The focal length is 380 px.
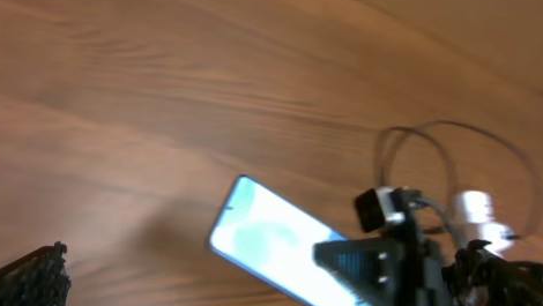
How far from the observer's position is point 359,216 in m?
0.414

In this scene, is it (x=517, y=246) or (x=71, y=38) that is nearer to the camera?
(x=71, y=38)

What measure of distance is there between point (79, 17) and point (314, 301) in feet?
1.425

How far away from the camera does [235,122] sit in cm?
53.9

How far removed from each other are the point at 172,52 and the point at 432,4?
1.695 feet

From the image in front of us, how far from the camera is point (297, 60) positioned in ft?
2.027

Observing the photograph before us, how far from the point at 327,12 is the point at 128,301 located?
22.03 inches

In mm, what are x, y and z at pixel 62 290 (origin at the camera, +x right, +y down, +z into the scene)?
(-53, 35, 93)

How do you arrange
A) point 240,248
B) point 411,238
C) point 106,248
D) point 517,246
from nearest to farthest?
point 240,248
point 411,238
point 106,248
point 517,246

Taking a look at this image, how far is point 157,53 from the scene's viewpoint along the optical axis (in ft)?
1.648

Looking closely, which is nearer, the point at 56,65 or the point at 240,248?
the point at 240,248

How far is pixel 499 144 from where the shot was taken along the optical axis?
0.843 meters

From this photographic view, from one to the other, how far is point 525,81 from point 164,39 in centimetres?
88.0

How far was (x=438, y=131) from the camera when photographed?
752mm

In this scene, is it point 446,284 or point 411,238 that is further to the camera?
point 411,238

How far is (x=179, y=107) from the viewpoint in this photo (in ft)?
1.648

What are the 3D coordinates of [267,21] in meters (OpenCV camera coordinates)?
(-0.007, -0.215, 0.605)

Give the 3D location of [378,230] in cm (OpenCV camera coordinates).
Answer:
(10.9, 7.9, 39.6)

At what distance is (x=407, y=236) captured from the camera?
373 millimetres

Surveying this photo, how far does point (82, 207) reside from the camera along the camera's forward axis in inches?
16.60

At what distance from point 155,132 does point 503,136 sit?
0.763m

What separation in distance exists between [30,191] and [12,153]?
47 mm

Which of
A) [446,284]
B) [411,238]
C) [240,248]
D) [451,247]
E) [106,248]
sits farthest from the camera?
[451,247]
